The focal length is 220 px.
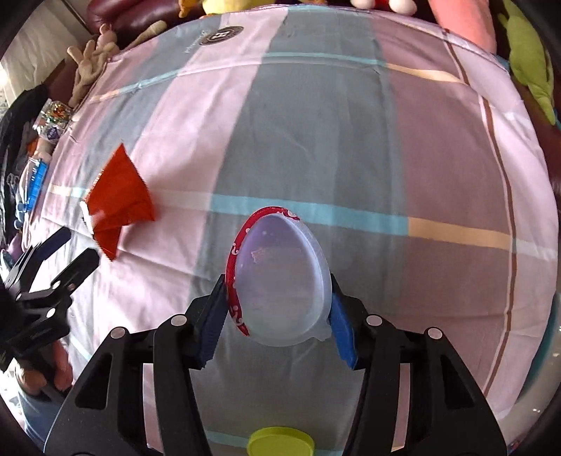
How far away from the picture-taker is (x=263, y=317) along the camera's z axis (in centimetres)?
9.9

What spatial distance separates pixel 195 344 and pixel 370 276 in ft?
0.398

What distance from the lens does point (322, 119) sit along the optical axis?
0.176 metres

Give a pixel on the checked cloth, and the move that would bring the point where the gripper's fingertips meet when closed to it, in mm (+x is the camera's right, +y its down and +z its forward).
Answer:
(351, 122), offset (66, -131, 43)

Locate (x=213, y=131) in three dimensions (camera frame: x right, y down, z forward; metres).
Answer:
(-0.063, -0.094, 0.193)

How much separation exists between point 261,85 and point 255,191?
132mm

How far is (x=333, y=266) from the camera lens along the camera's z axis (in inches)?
5.73

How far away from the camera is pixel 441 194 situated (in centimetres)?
14.3

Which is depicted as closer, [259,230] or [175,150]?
[259,230]

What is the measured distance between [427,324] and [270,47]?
1.181ft

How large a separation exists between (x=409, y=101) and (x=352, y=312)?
0.219 metres

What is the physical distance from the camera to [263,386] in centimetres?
13.0

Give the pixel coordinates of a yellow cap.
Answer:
[281,445]

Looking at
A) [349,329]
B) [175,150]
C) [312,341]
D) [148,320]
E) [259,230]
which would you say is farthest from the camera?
[175,150]

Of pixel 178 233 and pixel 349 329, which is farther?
pixel 178 233

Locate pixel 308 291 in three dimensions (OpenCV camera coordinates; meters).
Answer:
(0.015, 0.031, 0.099)

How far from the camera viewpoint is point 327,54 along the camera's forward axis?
0.202m

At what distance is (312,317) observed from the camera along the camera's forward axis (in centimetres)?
9.4

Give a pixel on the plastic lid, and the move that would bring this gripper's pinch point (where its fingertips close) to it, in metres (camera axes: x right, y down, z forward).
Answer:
(281, 277), offset (0.001, -0.011, -0.025)

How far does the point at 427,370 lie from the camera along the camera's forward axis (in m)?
0.045
